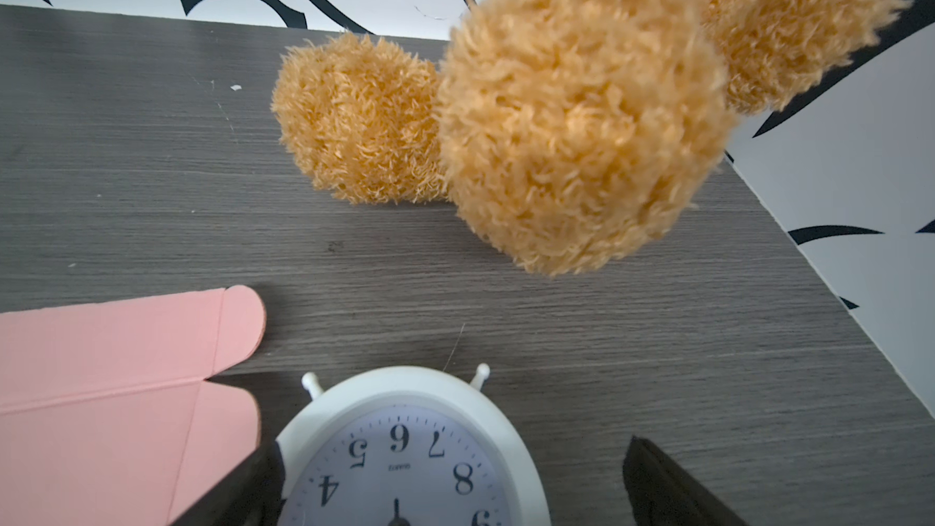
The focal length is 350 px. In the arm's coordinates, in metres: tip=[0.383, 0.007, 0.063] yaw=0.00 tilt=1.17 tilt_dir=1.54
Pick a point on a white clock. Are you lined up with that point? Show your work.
White clock: pixel (413, 482)
Where the gripper would land, going straight down: (450, 468)
Error right in the image ≈ -0.011 m
Error up in the image ≈ -0.003 m
Image right, in the arm's axes = (cos(yaw), sin(yaw)) = (cos(0.00), sin(0.00)) = (1.000, 0.000)
Image up, in the arm's axes = (-sin(yaw), cos(yaw)) = (0.000, 1.000)
Move = error right × image right + error up × image up = -0.011 × (1.000, 0.000) + (-0.003) × (0.000, 1.000) = (-0.011, -0.003) m
New position = tip + move = (0.383, 0.007) + (-0.011, -0.003) = (0.372, 0.004) m
Distance to move = √((-0.011)² + (-0.003)²) = 0.011 m
Lined up (within 0.02 m)? 0.011 < 0.02, so yes
